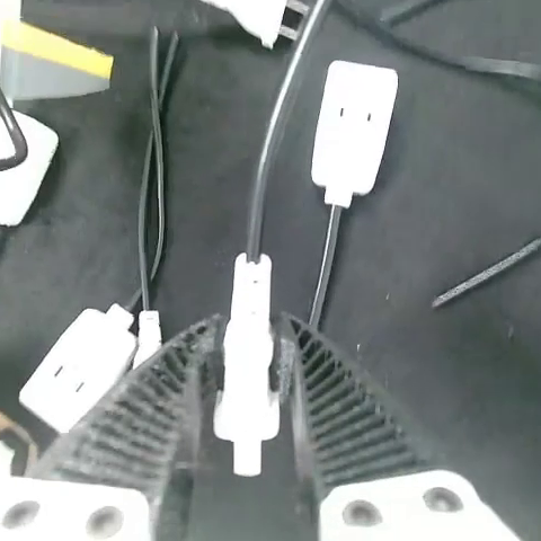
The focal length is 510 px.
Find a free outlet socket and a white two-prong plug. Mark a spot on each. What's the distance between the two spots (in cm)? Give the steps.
Free outlet socket: pixel (353, 118), depth ≈ 21.8 cm
White two-prong plug: pixel (248, 378), depth ≈ 12.3 cm
Gap across the image ≈ 9.7 cm
Depth gap = 21.8 − 12.3 = 9.5 cm
Straight-line distance = √(gap across the image² + depth gap²) = √(9.7² + 9.5²) = 13.6 cm
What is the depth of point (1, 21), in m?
0.162
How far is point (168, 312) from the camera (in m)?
0.242
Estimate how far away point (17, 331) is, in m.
0.247
